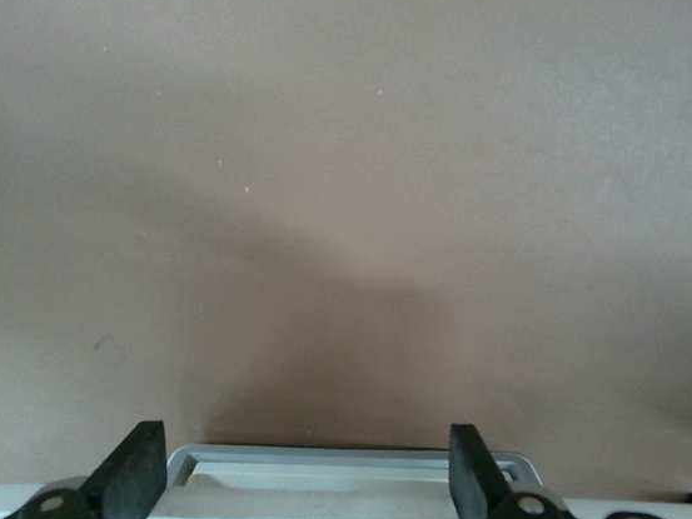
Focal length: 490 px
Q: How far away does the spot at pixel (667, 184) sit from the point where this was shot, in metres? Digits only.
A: 0.317
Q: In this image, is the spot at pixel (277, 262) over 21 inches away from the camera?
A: no
